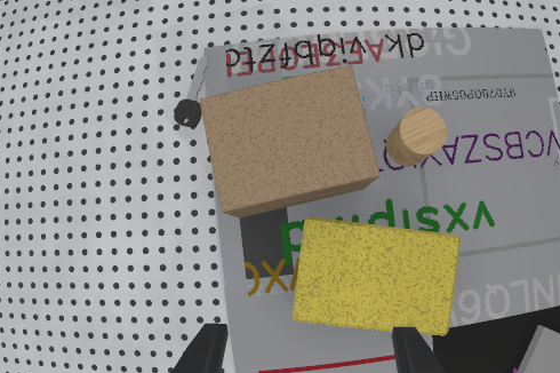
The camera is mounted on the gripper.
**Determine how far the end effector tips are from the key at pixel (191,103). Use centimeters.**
Close to 22.1 cm.

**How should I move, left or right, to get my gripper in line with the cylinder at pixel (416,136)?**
Looks like right.

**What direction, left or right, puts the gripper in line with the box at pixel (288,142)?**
I'm going with left.

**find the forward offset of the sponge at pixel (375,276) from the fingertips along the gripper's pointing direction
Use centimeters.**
About 12.2 cm.

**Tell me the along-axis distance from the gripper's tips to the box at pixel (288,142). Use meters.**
It's 0.130 m.

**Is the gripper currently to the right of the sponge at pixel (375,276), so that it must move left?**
No.

